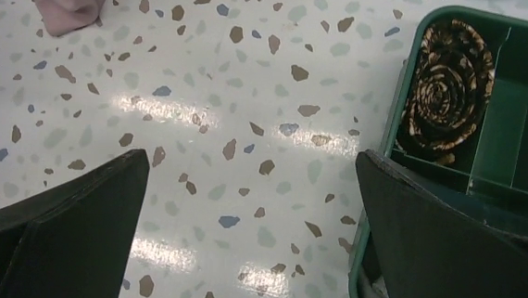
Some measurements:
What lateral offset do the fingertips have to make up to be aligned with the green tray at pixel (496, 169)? Right: 0.214 m.
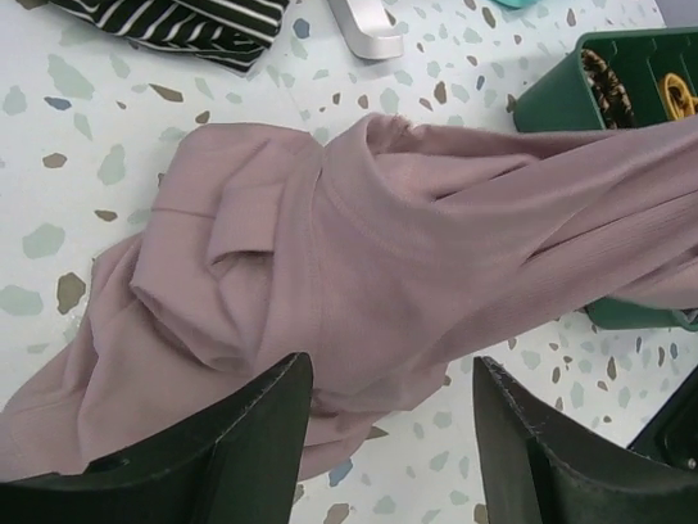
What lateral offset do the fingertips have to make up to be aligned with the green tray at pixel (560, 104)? Right: 0.117 m.
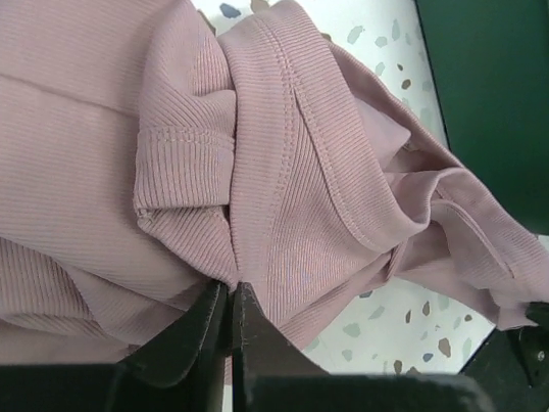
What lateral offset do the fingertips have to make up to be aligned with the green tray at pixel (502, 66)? Right: 0.162 m.
